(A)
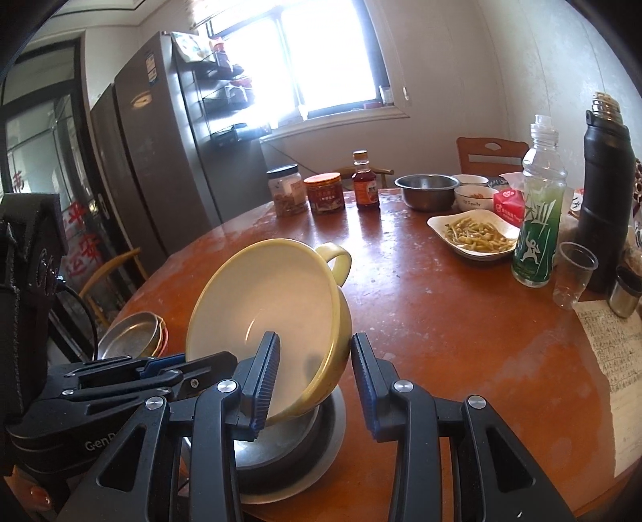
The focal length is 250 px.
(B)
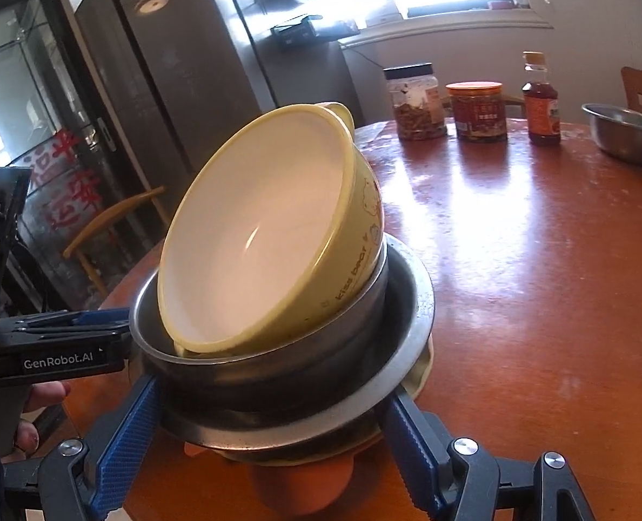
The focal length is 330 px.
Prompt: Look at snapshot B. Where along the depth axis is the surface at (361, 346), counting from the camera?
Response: Around 0.114m.

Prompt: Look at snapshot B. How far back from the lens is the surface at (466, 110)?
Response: Maybe 0.473m.

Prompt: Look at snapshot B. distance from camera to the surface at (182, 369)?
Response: Roughly 0.097m from the viewpoint.

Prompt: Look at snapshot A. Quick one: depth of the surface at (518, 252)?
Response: Maybe 0.264m.

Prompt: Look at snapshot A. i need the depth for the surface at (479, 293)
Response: The depth is 0.282m.

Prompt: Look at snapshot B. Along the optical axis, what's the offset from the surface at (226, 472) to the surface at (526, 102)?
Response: My estimate is 0.267m.

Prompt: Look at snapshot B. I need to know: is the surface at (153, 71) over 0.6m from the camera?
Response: Yes.

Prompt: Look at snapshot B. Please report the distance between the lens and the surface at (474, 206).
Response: 0.319m from the camera.

